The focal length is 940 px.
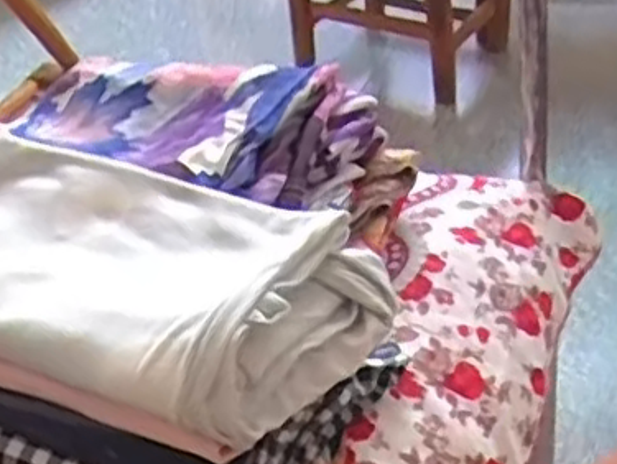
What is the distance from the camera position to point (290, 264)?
18.07 inches

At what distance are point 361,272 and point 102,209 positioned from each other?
0.17 meters

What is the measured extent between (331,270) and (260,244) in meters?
0.04

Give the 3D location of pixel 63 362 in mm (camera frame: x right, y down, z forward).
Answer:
(-119, 64, 460)

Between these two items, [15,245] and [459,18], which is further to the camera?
[459,18]

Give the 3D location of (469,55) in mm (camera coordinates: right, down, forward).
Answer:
(297, -325, 1728)

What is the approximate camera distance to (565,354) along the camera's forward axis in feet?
3.90

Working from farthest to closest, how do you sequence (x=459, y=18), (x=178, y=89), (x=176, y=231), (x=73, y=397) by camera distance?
(x=459, y=18) > (x=178, y=89) > (x=176, y=231) > (x=73, y=397)

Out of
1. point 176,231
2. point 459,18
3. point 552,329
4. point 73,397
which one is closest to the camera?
point 73,397

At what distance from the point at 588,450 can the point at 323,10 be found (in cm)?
98.3

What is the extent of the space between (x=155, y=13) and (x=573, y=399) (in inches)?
52.95

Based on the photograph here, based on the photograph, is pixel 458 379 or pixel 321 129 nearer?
pixel 458 379

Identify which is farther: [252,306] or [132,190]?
[132,190]

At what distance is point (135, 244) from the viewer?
20.80 inches

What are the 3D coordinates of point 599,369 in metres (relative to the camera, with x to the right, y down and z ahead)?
(0.375, 0.177, 1.190)

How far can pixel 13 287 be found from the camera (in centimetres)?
51.5

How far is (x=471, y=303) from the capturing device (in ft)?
1.94

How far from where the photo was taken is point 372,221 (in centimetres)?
62.4

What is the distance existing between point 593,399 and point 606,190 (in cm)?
43.3

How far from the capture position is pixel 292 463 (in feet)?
1.54

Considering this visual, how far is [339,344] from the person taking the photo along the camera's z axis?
18.60 inches

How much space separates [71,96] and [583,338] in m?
0.78

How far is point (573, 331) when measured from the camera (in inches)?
47.86
